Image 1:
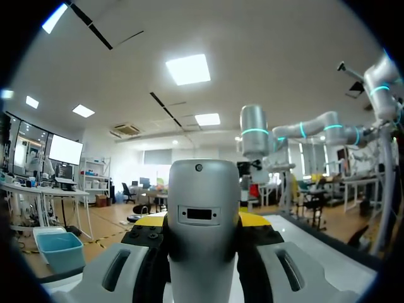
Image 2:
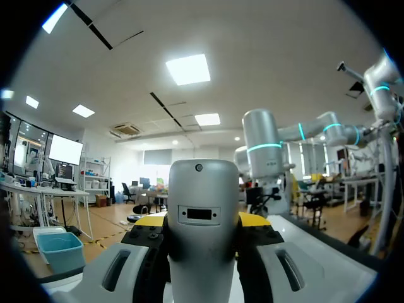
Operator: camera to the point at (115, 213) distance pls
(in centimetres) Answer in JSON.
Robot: {"estimate_cm": 281}
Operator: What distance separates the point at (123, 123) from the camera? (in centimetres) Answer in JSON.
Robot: {"estimate_cm": 331}
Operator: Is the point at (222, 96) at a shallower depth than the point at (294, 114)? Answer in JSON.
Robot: {"estimate": true}
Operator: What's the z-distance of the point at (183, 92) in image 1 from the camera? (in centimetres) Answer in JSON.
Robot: {"estimate_cm": 236}
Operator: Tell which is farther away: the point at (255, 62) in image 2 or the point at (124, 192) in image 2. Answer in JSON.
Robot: {"estimate": "point at (124, 192) in image 2"}
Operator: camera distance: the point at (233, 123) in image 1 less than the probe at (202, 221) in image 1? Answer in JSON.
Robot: {"estimate": false}
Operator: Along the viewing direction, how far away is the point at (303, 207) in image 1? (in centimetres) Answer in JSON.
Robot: {"estimate_cm": 202}
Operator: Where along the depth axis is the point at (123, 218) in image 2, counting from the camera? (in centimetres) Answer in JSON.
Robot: {"estimate_cm": 253}
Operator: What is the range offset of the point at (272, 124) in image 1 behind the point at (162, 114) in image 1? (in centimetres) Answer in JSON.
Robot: {"estimate_cm": 49}
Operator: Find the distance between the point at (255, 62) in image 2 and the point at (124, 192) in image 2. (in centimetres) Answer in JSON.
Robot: {"estimate_cm": 571}
